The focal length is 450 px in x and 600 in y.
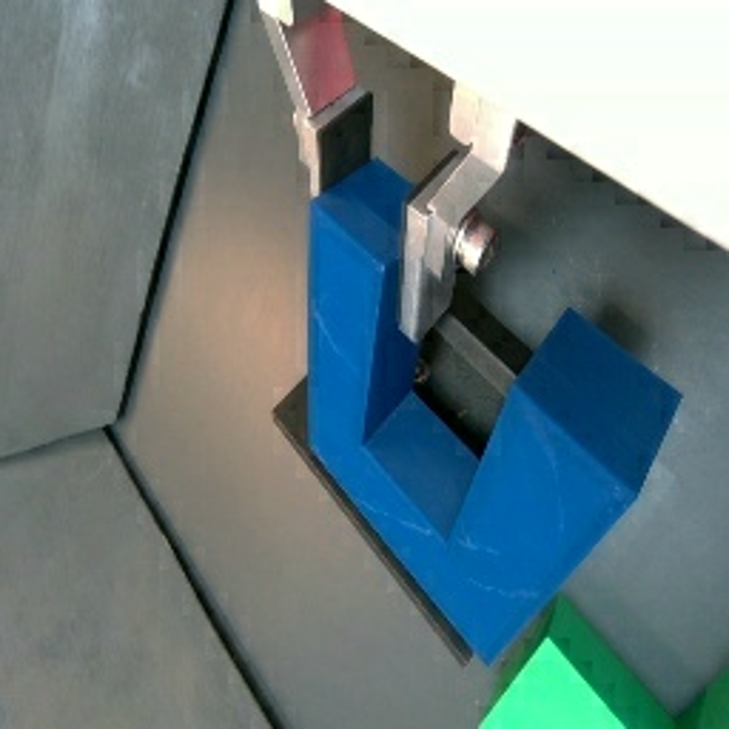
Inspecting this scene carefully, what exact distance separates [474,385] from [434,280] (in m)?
0.081

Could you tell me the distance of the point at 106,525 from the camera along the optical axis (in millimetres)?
331

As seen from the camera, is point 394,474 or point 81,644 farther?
point 81,644

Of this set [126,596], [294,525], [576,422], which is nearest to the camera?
[576,422]

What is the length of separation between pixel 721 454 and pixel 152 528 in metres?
0.337

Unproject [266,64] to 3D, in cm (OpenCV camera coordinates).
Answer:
(-5.2, -13.0, 25.4)

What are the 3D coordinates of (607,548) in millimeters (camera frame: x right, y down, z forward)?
(101, 56, 177)

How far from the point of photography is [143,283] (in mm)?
312

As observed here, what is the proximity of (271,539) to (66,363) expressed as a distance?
0.621ft

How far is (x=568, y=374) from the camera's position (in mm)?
106

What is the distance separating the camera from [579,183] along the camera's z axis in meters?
0.174

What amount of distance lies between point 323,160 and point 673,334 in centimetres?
13.4

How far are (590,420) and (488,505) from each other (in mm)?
35

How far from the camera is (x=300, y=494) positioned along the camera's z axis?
0.855ft

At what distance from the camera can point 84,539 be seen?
327mm

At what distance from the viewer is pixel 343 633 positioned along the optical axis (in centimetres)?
25.0

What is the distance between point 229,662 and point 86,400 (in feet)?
0.601

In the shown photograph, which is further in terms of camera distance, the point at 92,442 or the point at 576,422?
the point at 92,442

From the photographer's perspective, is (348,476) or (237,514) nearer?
(348,476)

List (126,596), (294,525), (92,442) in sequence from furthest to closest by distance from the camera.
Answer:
1. (92,442)
2. (126,596)
3. (294,525)

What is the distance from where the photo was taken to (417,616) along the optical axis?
224mm

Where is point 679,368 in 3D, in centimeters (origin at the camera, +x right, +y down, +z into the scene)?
(11.8, 0.1, 16.0)

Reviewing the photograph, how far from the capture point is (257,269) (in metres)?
0.268
